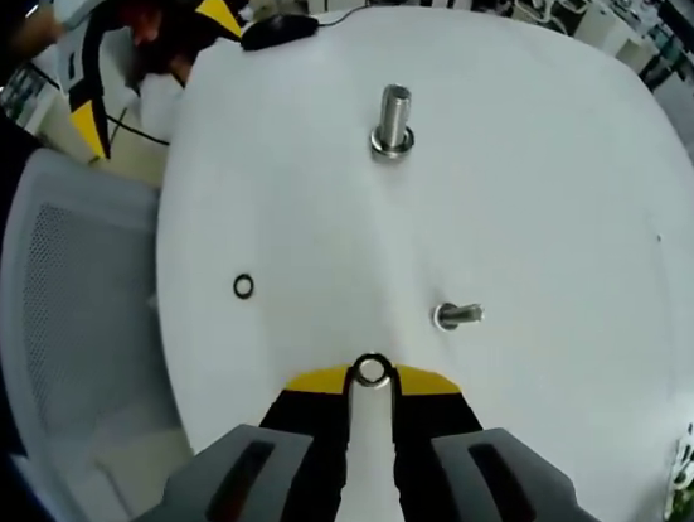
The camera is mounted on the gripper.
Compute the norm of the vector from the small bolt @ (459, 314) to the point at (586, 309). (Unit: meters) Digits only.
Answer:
0.158
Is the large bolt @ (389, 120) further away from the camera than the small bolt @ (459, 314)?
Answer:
yes
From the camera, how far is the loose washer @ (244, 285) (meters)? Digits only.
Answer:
0.195
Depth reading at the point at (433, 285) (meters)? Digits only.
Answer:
0.185
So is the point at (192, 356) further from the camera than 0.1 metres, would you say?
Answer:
yes
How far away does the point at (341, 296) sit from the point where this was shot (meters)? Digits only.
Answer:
0.188
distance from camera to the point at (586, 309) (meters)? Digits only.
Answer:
0.168
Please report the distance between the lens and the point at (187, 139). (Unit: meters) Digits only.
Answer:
0.240
